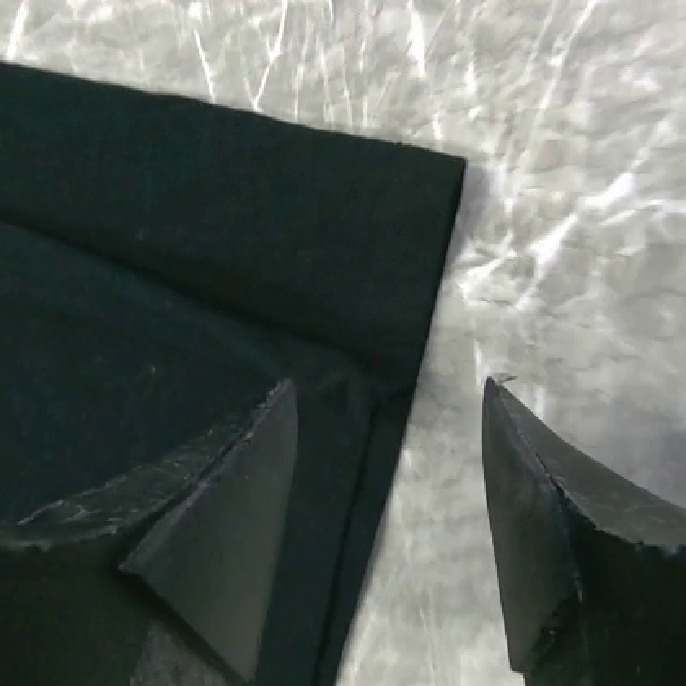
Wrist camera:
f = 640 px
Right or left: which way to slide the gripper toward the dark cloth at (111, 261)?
Left.
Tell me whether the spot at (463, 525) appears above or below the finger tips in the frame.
Below.
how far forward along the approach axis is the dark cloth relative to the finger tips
2.8 inches.
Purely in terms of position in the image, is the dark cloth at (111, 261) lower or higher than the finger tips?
Higher.
